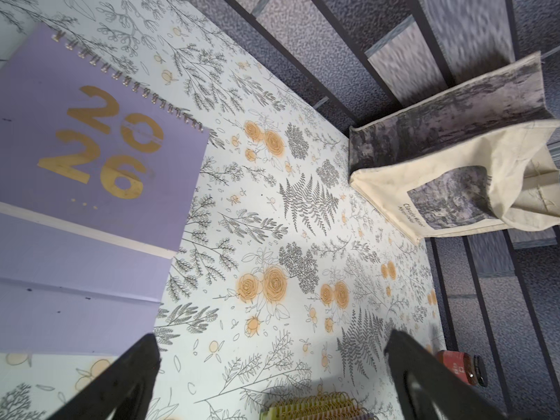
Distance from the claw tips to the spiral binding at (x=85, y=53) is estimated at 265 millimeters.
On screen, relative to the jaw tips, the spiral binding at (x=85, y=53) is higher.
